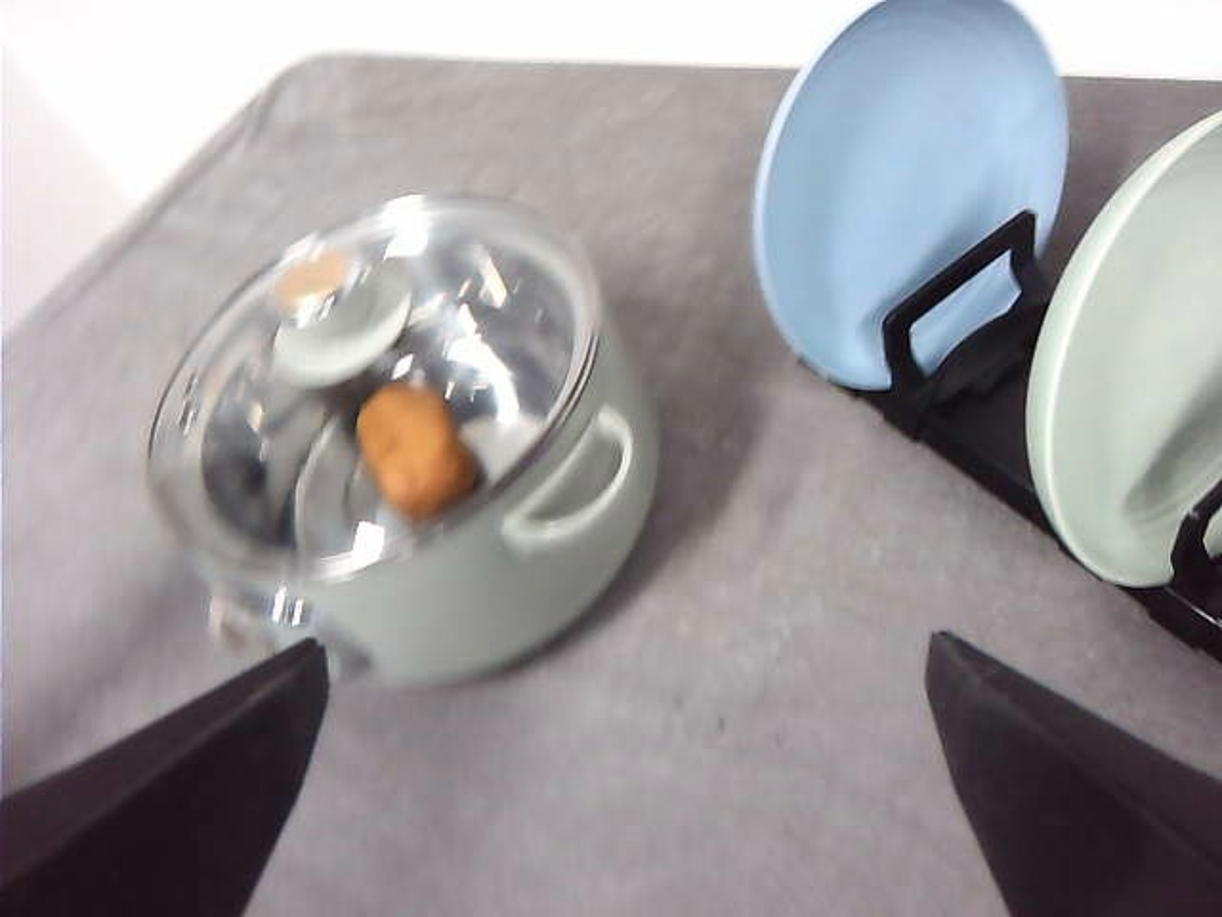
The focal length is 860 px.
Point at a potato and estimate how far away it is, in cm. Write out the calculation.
Location: (422, 467)
Edge pixels: (370, 471), (455, 428)
Size in the image = sqrt((455 - 370)**2 + (471 - 428)**2) = 95 px
Real size ~ 5.0 cm
Depth = focal length * real size / size in the image = 860 * 5.0 / 95 = 45.3 cm
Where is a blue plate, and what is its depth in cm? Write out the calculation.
Location: (923, 132)
Edge pixels: (766, 296), (1043, 50)
Size in the image = sqrt((1043 - 766)**2 + (296 - 50)**2) = 370 px
Real size ~ 19.3 cm
Depth = focal length * real size / size in the image = 860 * 19.3 / 370 = 44.9 cm
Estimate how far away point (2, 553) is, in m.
0.636
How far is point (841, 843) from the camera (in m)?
0.373
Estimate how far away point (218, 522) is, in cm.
41.9
